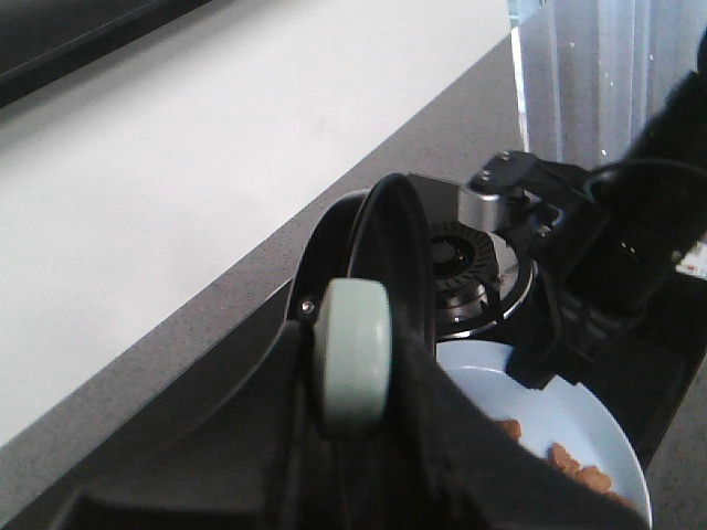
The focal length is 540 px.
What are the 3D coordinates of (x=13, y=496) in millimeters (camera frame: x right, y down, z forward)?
(-315, 235, 507)

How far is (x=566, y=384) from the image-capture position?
0.370 meters

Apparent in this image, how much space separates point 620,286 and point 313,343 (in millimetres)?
249

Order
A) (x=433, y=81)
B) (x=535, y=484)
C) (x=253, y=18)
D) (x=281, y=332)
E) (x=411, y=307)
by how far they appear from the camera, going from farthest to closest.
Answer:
(x=433, y=81) → (x=253, y=18) → (x=411, y=307) → (x=281, y=332) → (x=535, y=484)

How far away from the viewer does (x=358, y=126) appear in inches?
31.95

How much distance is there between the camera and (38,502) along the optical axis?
495 millimetres

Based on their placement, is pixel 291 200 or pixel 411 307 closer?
pixel 411 307

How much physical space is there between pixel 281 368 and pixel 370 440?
0.022 meters

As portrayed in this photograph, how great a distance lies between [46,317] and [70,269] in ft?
0.173

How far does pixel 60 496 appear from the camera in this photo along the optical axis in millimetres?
496

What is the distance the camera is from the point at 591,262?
31.3 centimetres

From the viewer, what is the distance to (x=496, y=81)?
929 millimetres

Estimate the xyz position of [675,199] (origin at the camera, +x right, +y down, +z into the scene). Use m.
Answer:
(0.163, -0.022, 0.279)

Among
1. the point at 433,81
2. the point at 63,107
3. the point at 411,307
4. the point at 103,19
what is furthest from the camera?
the point at 433,81

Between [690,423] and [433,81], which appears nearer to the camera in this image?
[690,423]

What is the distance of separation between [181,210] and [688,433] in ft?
1.745

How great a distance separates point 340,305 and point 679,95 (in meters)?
0.254

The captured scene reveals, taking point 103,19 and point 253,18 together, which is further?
point 253,18

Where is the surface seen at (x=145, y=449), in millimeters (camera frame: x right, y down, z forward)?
(-194, 192, 511)

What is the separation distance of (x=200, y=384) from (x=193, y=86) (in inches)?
12.59

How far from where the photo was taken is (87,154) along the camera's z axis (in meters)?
0.537

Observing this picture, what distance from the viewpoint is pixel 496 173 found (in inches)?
12.58

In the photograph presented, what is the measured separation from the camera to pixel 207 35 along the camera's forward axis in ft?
1.957
